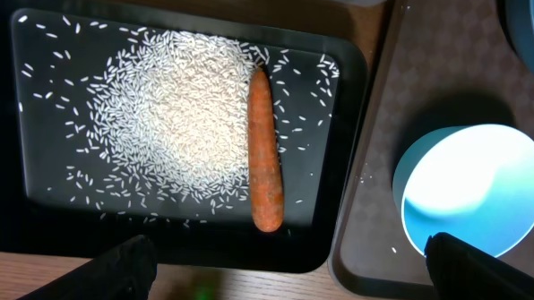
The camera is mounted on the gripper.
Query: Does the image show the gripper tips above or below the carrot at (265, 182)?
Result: Below
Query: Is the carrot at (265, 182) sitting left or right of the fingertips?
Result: left
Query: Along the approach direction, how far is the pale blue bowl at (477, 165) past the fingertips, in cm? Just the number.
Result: 15.9
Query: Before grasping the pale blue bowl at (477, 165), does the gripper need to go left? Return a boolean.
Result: False
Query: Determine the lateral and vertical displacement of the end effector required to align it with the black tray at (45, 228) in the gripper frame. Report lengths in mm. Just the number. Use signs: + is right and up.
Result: -204, -96
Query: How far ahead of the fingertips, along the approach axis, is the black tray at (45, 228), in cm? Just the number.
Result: 11.5
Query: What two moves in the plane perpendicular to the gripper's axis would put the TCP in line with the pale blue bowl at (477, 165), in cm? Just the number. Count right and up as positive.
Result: 17.2, -5.8
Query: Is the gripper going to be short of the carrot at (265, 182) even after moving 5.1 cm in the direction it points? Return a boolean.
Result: True
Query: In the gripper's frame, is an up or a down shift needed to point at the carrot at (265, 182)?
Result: down
